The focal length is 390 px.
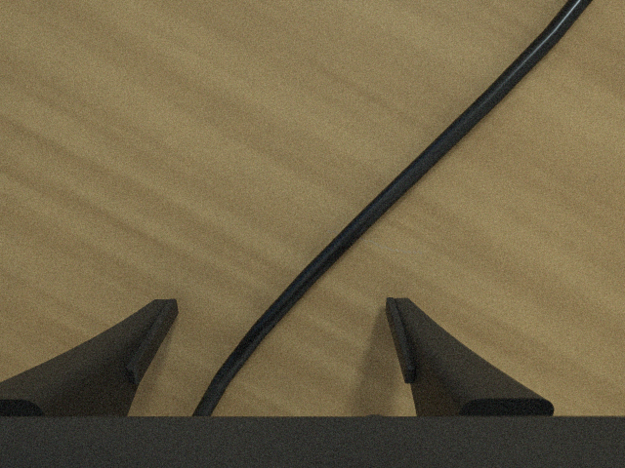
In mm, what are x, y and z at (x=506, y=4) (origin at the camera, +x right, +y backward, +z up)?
(49, -99, 58)

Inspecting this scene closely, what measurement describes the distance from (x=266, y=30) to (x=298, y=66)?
1.2 centimetres

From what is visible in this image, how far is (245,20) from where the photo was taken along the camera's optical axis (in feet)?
0.327

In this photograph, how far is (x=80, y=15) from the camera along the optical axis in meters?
0.100

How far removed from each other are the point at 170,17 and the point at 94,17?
19 millimetres

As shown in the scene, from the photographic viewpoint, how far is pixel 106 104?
102mm

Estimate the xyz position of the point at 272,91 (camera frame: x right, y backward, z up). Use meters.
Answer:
(-0.010, -0.101, 0.037)

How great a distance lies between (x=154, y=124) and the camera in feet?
0.336

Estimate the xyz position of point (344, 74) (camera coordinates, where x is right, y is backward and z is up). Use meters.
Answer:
(0.008, -0.101, 0.041)

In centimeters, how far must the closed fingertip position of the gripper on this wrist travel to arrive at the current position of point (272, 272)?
0.9

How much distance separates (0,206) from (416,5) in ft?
0.396

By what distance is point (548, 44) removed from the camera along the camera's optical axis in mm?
95

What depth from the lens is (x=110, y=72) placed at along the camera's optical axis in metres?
0.101

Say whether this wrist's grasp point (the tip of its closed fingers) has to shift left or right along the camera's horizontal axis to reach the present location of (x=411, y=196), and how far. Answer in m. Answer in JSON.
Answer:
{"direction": "right", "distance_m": 0.035}

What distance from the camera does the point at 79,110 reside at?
0.336ft

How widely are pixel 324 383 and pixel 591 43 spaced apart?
11.3cm

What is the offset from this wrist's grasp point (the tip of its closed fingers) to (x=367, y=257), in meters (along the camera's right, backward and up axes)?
(0.023, -0.001, 0.013)

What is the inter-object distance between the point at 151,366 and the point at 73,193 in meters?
0.051

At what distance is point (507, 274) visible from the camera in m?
0.106

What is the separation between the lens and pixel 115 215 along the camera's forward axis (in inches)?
4.14
